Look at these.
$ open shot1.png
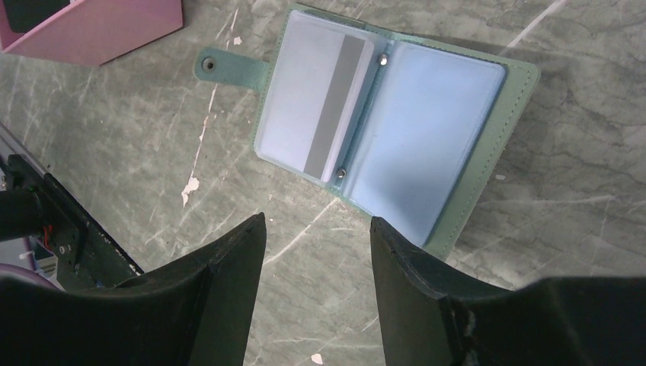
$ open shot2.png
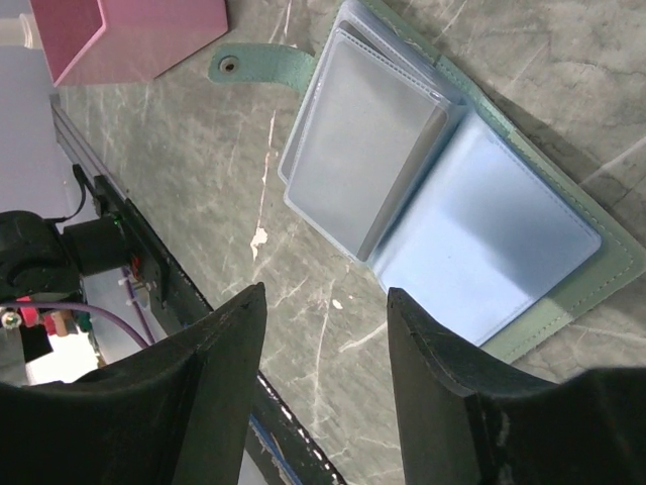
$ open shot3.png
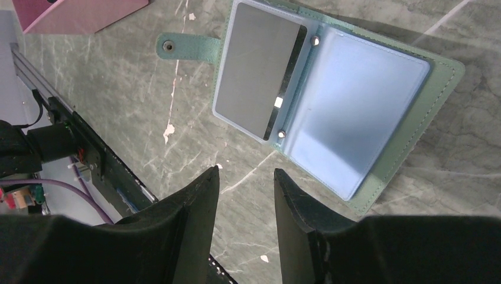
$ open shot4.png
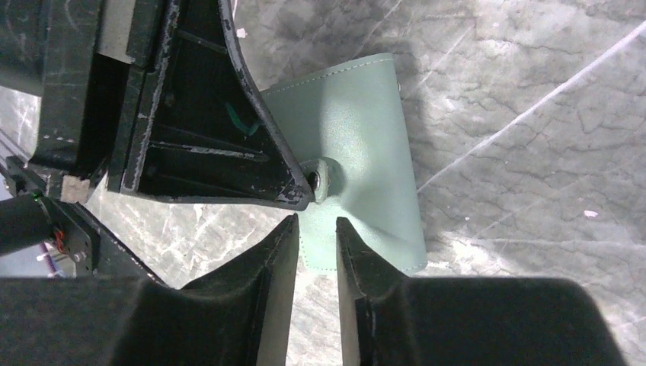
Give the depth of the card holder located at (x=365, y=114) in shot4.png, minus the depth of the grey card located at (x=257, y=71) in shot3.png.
-1.2 inches.
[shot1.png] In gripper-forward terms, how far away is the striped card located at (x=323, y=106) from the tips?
3.2 inches.
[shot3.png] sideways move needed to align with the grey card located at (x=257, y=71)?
0.3 inches right.
